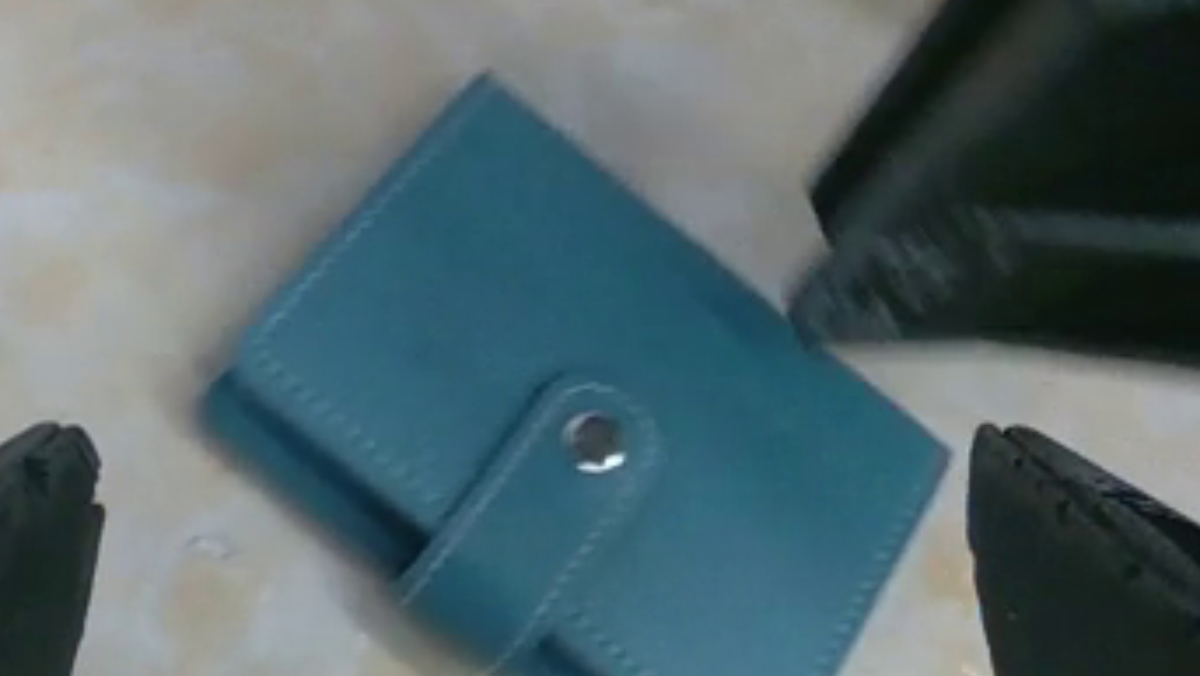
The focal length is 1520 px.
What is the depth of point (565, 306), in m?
0.245
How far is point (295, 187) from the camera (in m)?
0.257
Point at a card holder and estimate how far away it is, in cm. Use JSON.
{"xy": [627, 481], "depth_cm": 23.3}
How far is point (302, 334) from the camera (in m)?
0.227
